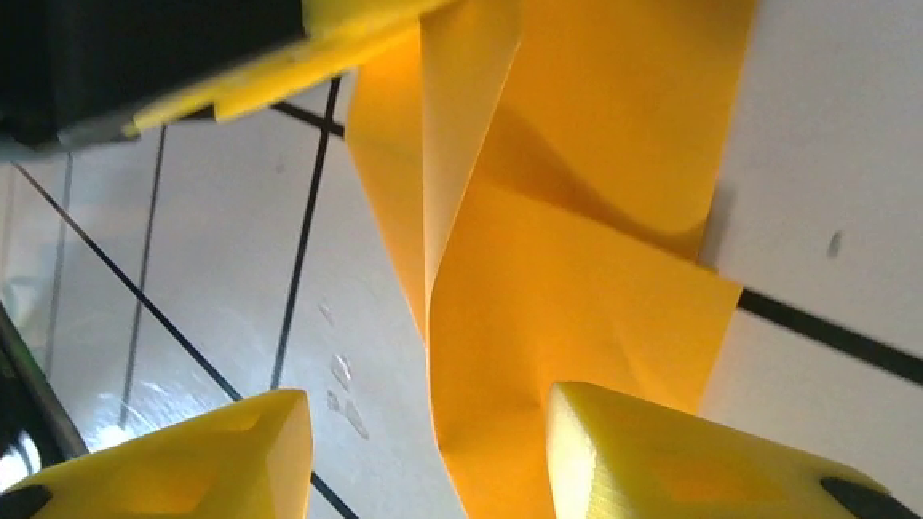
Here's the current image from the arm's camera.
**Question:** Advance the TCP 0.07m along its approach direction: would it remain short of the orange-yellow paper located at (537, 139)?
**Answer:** No.

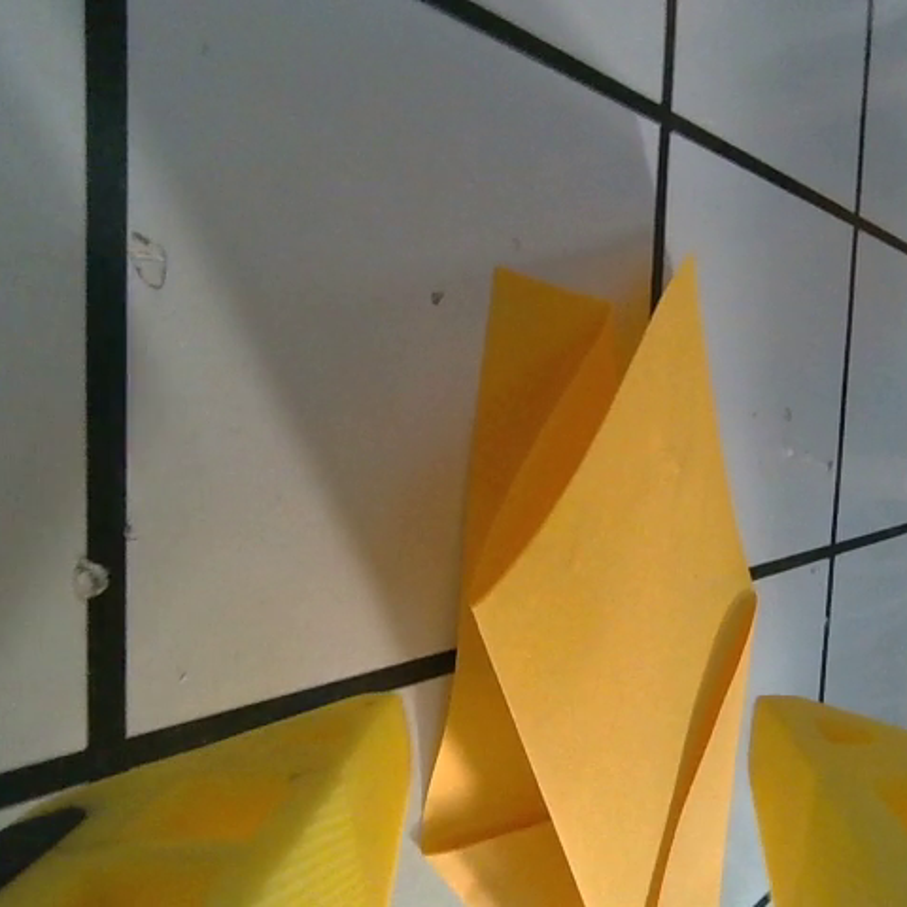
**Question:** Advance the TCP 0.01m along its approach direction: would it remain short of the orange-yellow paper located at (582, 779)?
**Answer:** Yes.

